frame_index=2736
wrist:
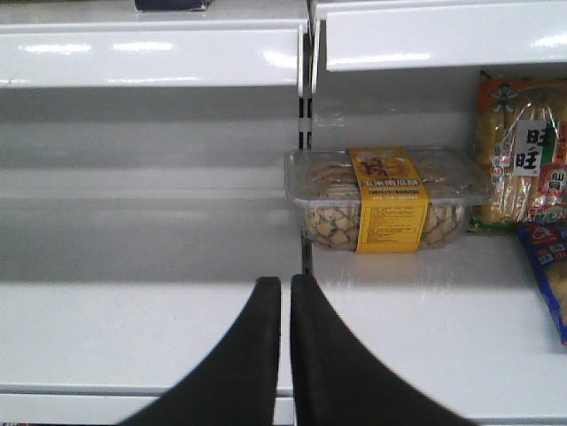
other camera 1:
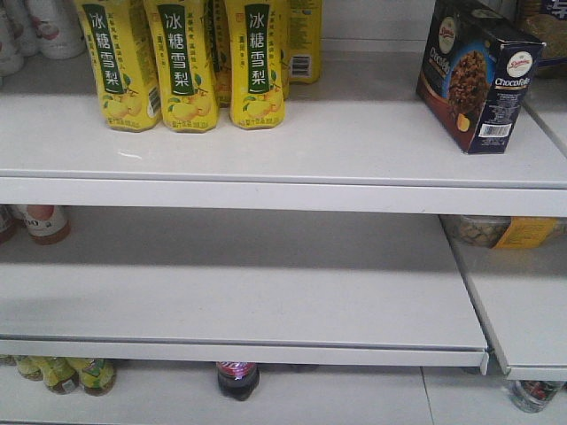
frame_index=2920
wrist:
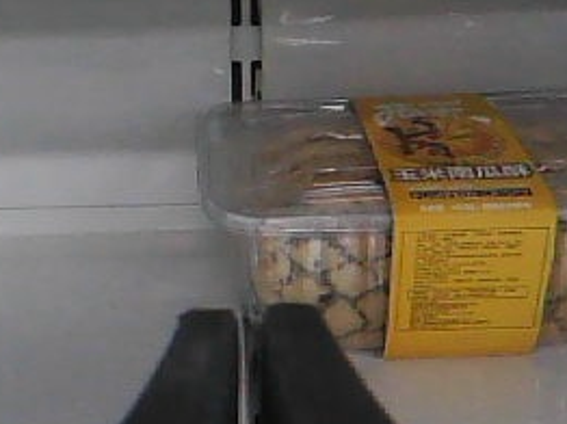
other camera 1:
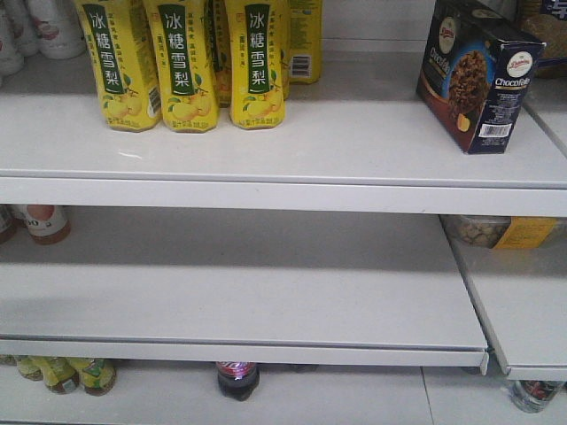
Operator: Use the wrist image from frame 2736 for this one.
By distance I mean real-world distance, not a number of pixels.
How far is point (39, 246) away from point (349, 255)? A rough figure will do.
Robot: 41 centimeters
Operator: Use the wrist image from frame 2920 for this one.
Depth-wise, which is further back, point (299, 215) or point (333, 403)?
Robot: Point (299, 215)
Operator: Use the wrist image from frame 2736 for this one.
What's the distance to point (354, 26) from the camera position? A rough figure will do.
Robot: 22 centimeters
